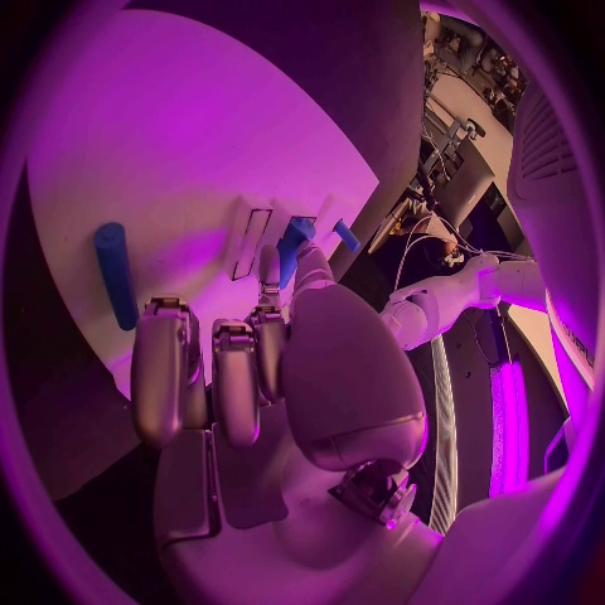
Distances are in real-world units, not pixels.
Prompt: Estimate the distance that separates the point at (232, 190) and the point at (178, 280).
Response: approx. 6.0 centimeters

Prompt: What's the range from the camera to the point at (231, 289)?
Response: approx. 15.6 centimeters

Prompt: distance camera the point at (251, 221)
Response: approx. 10.1 centimeters

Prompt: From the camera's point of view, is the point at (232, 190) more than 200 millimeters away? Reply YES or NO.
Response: NO

